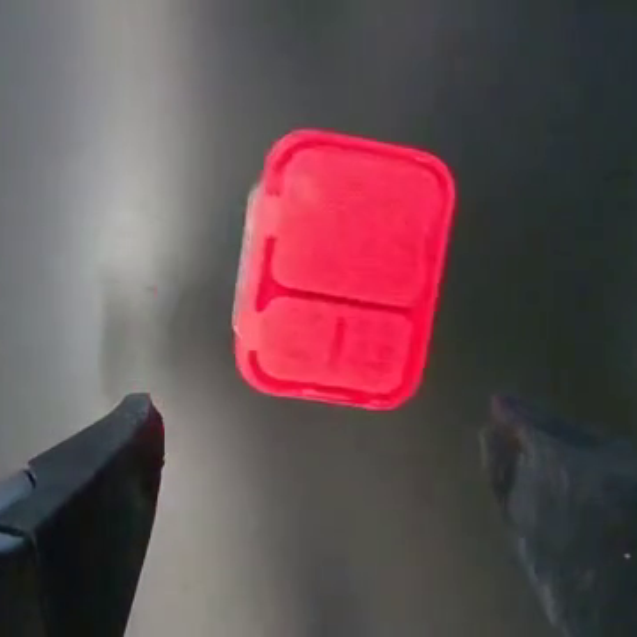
Could you tell me whether the red lid would fit into a gap 3 cm wide?
No.
